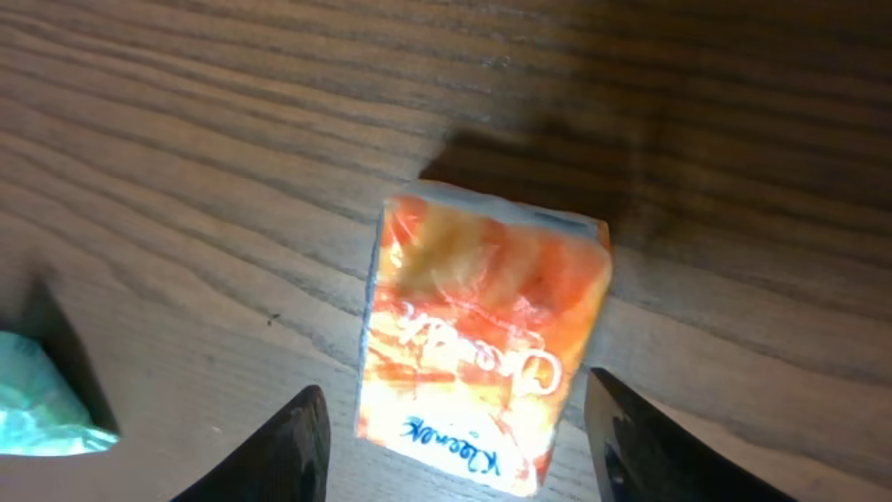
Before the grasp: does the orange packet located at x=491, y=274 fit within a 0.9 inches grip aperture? nope
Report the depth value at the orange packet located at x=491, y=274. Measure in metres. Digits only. 0.098
